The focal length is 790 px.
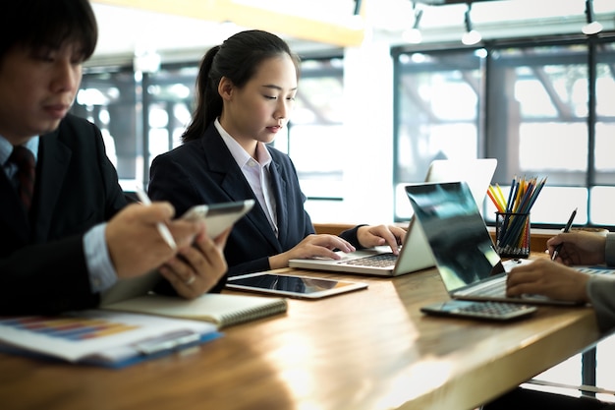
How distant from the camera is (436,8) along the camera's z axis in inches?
347

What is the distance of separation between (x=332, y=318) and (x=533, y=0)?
767 centimetres

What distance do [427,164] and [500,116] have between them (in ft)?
3.55

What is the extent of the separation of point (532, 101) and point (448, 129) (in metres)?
1.04

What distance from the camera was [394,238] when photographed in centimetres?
228

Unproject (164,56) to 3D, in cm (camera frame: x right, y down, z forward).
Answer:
(-203, -211, 1117)

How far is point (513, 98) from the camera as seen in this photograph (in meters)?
9.08

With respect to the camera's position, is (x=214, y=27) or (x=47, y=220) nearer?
(x=47, y=220)

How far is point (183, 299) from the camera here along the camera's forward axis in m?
1.43

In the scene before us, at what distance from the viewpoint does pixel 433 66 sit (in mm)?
9484

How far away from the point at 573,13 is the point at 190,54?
5.20 metres

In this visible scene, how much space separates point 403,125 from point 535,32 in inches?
77.7

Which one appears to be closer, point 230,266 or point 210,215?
point 210,215

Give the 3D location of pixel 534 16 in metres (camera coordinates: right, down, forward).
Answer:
(2.43, -2.01, 8.39)

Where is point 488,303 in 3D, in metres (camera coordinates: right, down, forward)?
(0.36, 0.19, 1.55)

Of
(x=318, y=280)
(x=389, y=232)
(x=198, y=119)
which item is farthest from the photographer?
(x=198, y=119)

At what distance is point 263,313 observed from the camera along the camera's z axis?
141 centimetres

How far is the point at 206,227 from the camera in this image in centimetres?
125

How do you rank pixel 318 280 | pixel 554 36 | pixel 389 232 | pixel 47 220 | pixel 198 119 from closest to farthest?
pixel 47 220 → pixel 318 280 → pixel 389 232 → pixel 198 119 → pixel 554 36

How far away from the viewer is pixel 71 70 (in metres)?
1.31

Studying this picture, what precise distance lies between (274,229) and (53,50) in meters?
1.32

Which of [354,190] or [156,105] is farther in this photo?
[156,105]

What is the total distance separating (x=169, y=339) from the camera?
116 centimetres
